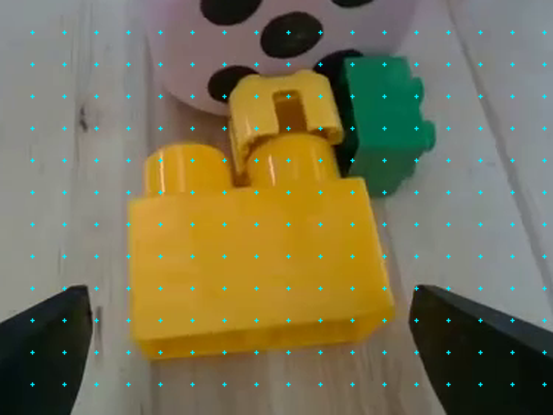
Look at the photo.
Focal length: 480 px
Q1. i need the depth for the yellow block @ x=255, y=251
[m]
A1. 0.118

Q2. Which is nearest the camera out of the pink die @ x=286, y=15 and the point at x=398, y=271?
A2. pink die @ x=286, y=15

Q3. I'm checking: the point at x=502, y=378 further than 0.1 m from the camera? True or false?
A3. False.

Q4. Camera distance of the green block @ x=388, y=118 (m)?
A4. 0.139

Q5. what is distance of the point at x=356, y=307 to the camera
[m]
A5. 0.115

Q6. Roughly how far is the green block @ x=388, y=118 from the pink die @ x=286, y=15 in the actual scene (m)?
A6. 0.040

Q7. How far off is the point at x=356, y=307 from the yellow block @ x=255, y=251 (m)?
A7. 0.027

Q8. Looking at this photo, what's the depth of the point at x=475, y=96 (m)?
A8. 0.187

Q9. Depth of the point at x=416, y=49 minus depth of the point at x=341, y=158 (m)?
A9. 0.050

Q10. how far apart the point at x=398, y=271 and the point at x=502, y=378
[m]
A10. 0.071

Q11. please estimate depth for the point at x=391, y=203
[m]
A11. 0.164

